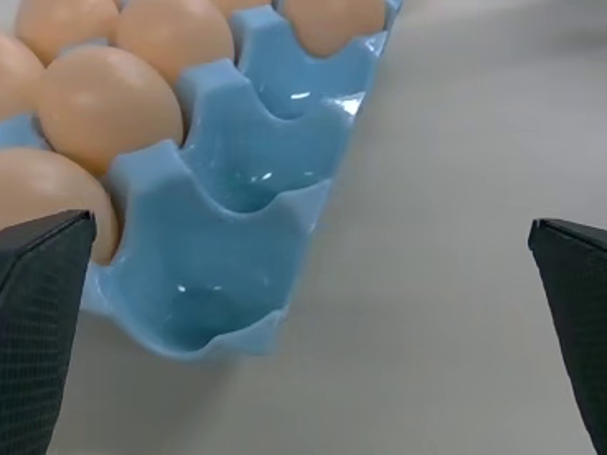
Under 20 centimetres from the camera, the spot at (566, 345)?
Yes.
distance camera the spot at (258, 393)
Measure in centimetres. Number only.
16.8
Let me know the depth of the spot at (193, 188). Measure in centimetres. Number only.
17.7
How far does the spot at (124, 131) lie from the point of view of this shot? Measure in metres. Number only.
0.186
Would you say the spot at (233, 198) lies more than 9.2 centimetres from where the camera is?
Yes.
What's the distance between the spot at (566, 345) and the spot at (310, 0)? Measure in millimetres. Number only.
192
